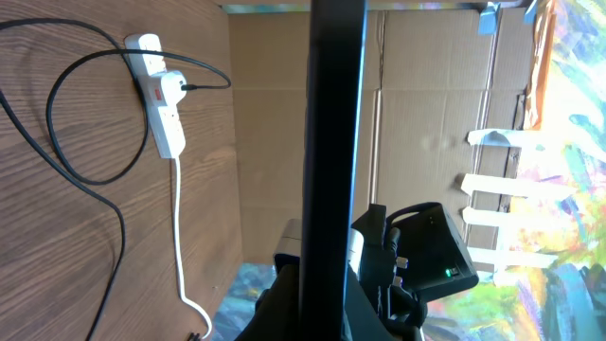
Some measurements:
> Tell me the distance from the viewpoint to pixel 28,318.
317 millimetres.
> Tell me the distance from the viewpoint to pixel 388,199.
988 millimetres.
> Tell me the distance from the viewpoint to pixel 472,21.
832 millimetres.
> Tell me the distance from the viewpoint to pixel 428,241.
224 millimetres.
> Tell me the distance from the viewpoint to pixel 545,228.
964 millimetres.
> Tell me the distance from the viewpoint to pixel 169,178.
589 millimetres.
